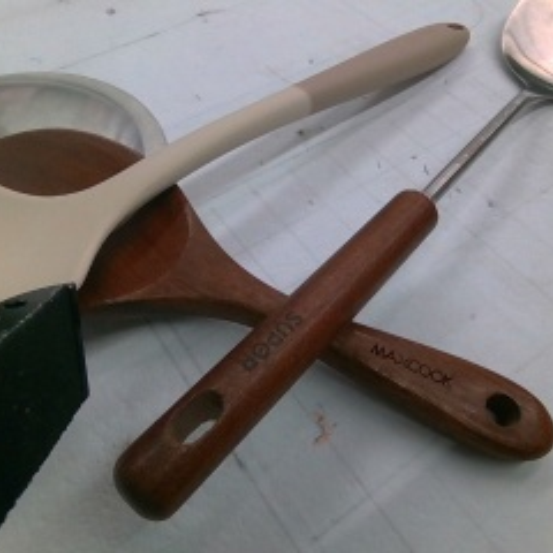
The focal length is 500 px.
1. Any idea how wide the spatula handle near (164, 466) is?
Around 1.8 cm
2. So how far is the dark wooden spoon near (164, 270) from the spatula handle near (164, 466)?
Around 6.5 cm
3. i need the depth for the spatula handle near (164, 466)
Around 11.8 cm
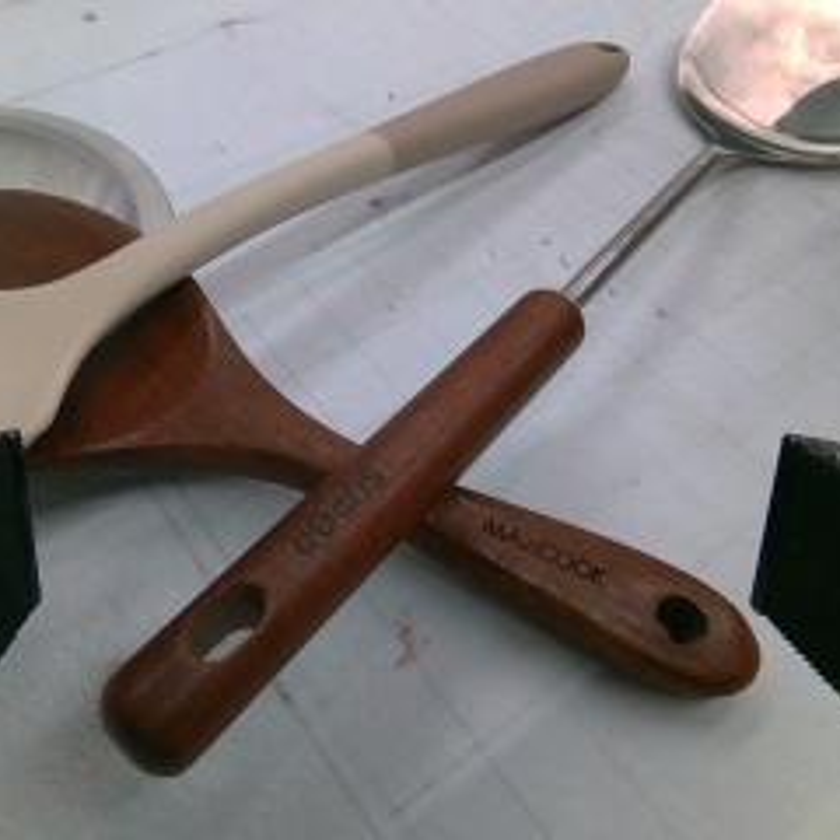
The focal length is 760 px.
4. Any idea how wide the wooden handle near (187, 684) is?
Around 1.7 cm
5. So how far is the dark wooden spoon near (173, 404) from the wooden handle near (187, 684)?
Around 6.3 cm
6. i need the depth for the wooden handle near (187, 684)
Around 12.0 cm
